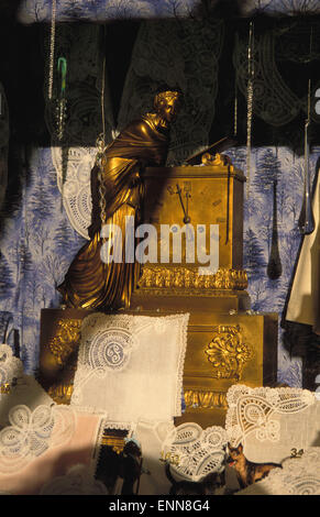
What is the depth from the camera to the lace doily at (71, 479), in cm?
312.5
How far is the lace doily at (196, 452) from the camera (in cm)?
332.2
